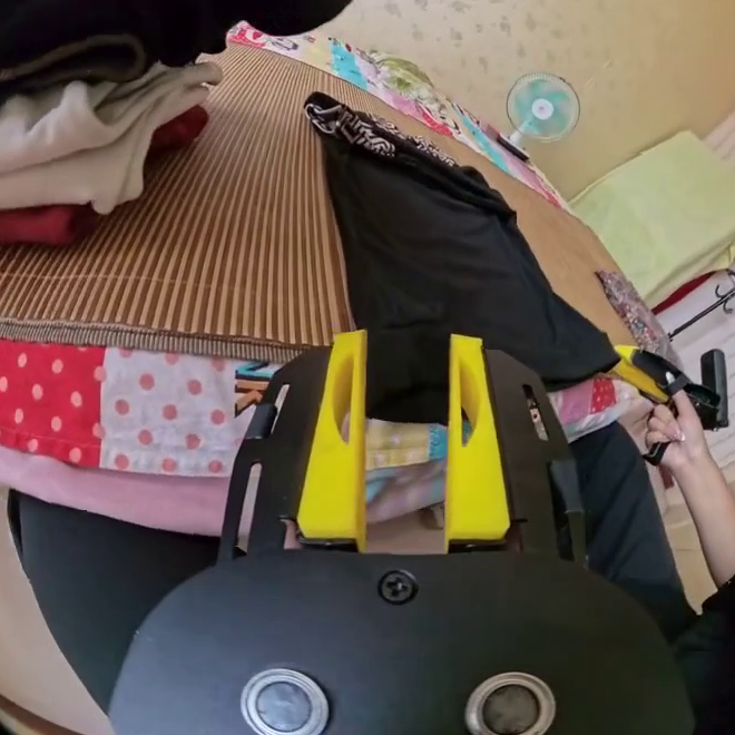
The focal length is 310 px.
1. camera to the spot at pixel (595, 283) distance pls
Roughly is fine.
about 68 cm
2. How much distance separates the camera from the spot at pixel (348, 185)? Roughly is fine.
about 32 cm
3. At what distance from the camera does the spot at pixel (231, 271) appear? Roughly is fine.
about 20 cm
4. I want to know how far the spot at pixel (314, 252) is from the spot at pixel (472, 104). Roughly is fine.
about 160 cm
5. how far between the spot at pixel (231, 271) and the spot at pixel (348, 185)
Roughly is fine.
about 20 cm
